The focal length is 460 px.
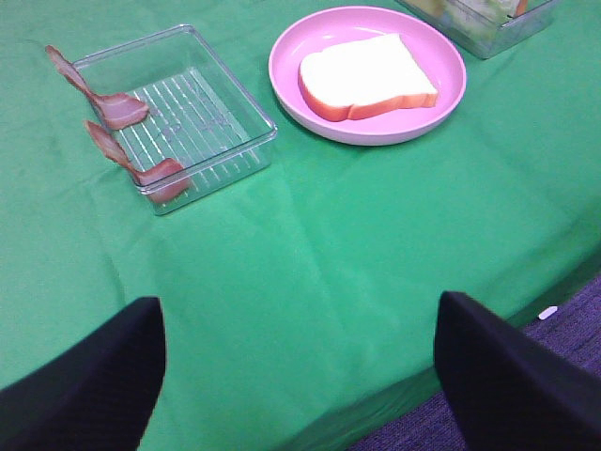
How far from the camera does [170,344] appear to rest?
35.0cm

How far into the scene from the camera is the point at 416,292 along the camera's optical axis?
1.242 ft

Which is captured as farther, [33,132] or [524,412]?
[33,132]

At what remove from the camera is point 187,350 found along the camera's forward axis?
0.347 metres

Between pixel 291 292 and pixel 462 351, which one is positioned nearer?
pixel 462 351

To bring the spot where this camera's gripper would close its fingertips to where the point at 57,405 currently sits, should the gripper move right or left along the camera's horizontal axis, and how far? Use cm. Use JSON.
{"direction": "left", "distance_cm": 3.7}

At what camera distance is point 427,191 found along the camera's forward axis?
0.438m

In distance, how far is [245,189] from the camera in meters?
0.436

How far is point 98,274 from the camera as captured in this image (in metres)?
0.383

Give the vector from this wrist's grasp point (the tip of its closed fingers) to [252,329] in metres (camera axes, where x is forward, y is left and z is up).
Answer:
(0.237, 0.036, -0.064)

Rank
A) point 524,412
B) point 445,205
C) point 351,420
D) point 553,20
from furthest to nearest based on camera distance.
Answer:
1. point 553,20
2. point 445,205
3. point 351,420
4. point 524,412

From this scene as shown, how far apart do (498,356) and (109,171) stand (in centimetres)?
42.4

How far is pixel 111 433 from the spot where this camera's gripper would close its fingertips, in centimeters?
4.9

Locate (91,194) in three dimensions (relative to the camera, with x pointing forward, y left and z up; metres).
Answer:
(0.430, 0.191, 0.009)

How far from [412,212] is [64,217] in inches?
12.31

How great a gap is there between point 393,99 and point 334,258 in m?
0.189

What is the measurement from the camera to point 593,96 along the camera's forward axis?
1.700 ft

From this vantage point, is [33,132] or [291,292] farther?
[33,132]

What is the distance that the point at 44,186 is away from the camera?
1.428 feet

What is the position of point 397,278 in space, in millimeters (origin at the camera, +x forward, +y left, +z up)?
(386, -82, -61)

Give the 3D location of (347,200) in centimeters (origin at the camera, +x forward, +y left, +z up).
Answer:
(43.1, -4.6, 0.4)

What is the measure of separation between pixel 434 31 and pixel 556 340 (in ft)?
2.778

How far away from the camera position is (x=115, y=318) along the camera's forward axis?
0.335ft

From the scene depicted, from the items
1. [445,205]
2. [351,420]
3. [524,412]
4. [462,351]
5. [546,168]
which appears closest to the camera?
[524,412]

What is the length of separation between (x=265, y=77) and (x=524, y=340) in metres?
0.477

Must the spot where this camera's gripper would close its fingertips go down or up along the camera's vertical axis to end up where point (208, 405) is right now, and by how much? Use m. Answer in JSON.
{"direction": "down", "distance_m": 0.108}

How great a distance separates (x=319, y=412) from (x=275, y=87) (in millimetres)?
308
